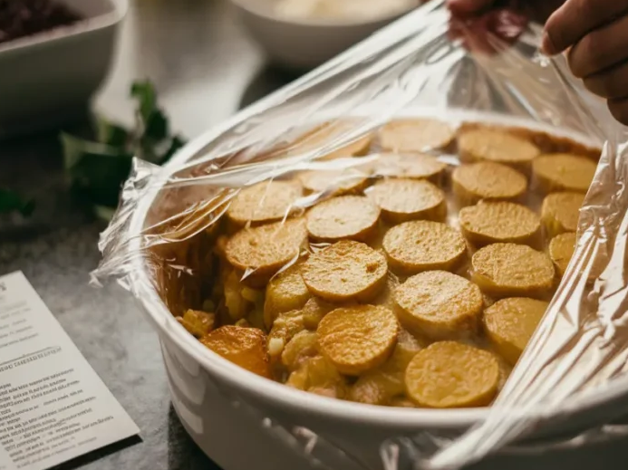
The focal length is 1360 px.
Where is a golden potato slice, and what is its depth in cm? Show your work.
Pixel: (452, 377)
Edges: (405, 378), (499, 375)
Span in pixels = √((499 - 405)² + (378 - 375)²) = 94 px
Real span ≈ 4.2 cm
Distance = focal length × real span / span in pixels = 1360 × 4.2 / 94 = 60.8 cm
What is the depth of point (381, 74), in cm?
77.5
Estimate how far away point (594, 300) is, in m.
0.636
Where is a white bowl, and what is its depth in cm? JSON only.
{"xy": [362, 429], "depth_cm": 56.0}
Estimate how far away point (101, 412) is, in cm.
67.4
